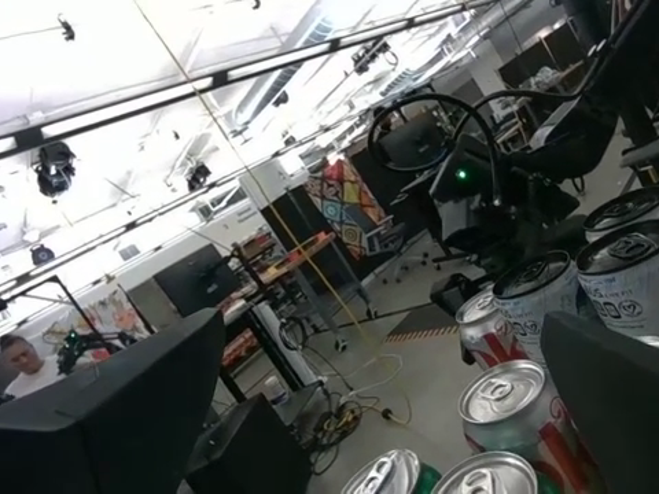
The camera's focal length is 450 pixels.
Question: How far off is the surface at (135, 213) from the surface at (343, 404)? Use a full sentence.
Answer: The estimated distance from the surface at (135, 213) to the surface at (343, 404) is 3.11 m.

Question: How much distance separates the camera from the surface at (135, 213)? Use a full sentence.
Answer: From where the picture was taken, the surface at (135, 213) is about 4.78 m away.

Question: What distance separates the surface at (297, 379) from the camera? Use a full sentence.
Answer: The range from the camera to the surface at (297, 379) is 3.48 m.

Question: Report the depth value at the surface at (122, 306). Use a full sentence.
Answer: The distance between the lens and the surface at (122, 306) is 4.25 m.

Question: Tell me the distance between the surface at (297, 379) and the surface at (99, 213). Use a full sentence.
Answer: In the real scene, the surface at (297, 379) and the surface at (99, 213) are separated by 2.77 m, point to point.

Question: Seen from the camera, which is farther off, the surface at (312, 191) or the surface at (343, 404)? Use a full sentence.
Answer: Between the surface at (312, 191) and the surface at (343, 404), the one lying at greater depth is the surface at (312, 191).

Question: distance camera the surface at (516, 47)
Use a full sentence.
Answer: The range from the camera to the surface at (516, 47) is 4.73 m.

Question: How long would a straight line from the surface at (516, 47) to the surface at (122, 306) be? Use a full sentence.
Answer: The Euclidean distance from the surface at (516, 47) to the surface at (122, 306) measures 4.85 m.

